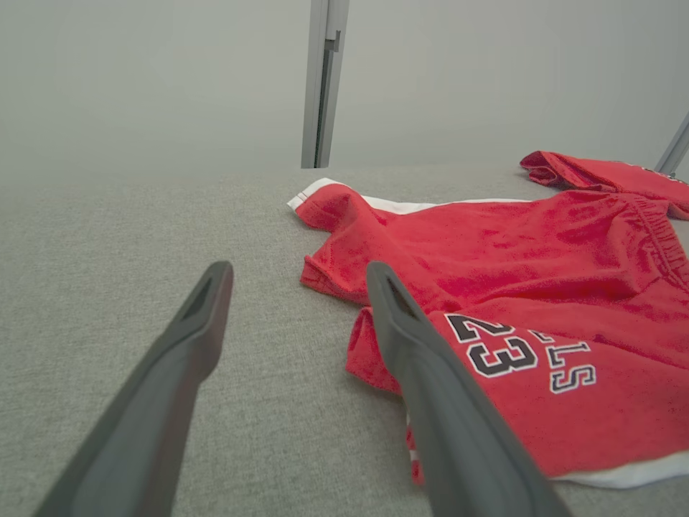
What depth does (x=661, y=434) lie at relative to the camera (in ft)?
0.575

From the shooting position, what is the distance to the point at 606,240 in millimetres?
272

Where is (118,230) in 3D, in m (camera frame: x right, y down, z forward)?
(-0.187, -0.023, 0.274)

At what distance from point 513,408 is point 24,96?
2.510ft

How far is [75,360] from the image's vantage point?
0.176m

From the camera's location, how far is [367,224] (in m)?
0.253

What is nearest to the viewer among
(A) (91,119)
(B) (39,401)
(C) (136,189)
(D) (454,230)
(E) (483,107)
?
(B) (39,401)

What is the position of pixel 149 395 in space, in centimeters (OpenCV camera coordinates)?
(-3.6, 2.6, 6.2)

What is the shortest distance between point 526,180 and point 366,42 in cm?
38.9

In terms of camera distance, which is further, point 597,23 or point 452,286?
point 597,23

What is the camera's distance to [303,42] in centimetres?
60.2

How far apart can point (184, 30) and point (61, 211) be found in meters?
0.404

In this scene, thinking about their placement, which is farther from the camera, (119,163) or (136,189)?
(119,163)

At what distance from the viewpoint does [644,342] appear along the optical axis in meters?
0.204

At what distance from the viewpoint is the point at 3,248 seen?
0.239m

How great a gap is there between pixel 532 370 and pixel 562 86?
35.04 inches

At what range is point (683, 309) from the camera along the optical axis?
0.242 meters

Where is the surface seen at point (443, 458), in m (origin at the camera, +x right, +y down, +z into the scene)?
(0.016, 0.033, 0.059)

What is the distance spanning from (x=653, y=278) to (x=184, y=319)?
0.305 m

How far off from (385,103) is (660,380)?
0.662 metres

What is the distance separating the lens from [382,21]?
62.6 centimetres

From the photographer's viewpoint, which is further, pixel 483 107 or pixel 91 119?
pixel 483 107

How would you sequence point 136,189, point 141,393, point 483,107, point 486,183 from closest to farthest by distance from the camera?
point 141,393 < point 136,189 < point 486,183 < point 483,107
